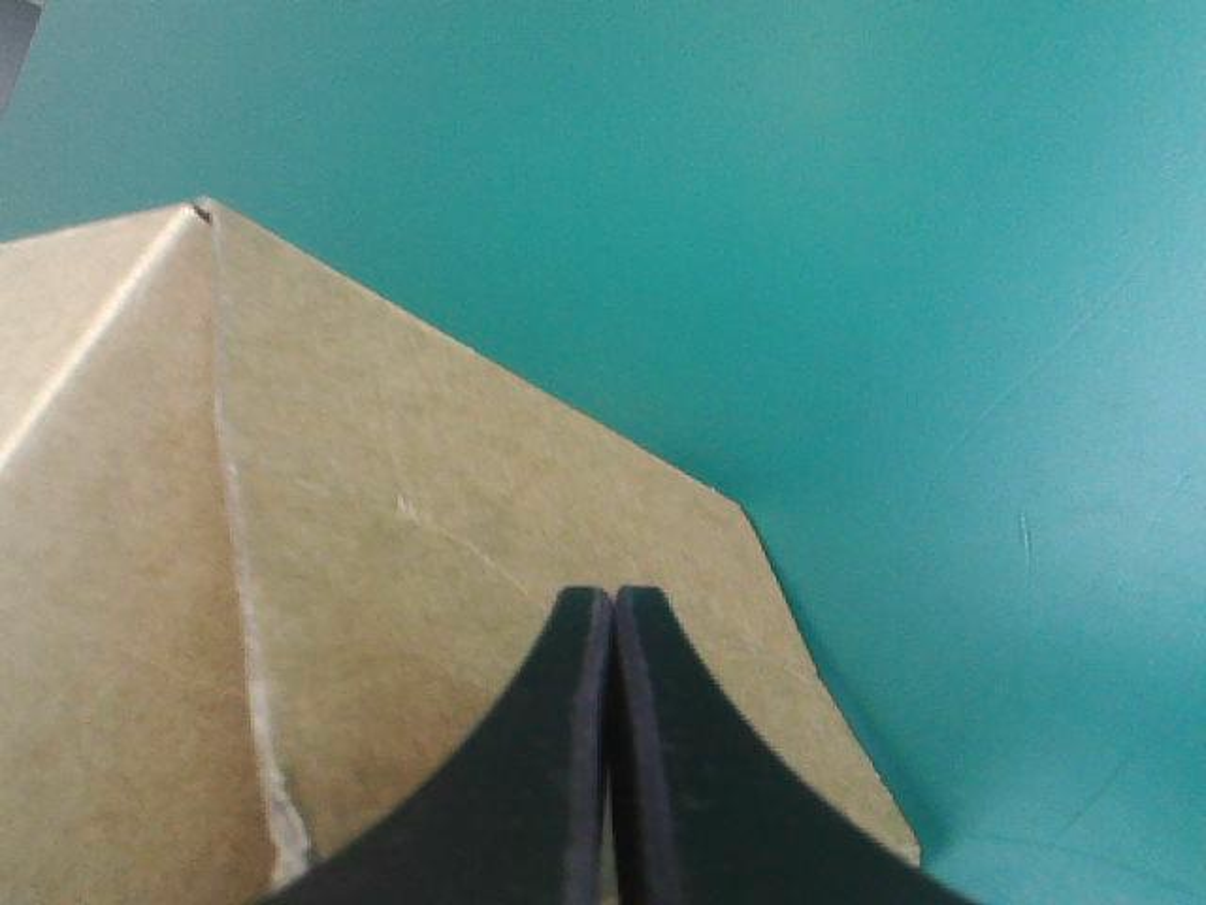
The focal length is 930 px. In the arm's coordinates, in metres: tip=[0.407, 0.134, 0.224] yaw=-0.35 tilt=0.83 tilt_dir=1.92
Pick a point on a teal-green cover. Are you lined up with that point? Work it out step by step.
Teal-green cover: at (863, 255)
Where the gripper would land, going straight down: (928, 652)
Error right in the picture ≈ -0.011 m
Error up in the picture ≈ 0.110 m
Picture right, in the arm's axes = (cos(yaw), sin(yaw)) = (cos(-0.35), sin(-0.35)) = (0.939, -0.343)
Picture up, in the arm's axes = (-sin(yaw), cos(yaw)) = (0.343, 0.939)
Move = error right × picture right + error up × picture up = -0.011 × (0.939, -0.343) + 0.110 × (0.343, 0.939) = (0.027, 0.107) m
Target = tip + move = (0.407, 0.134) + (0.027, 0.107) = (0.434, 0.241) m
Distance to move = √(0.027² + 0.107²) = 0.110 m
Lined up (within 0.02 m)? 0.110 ≥ 0.02, so no
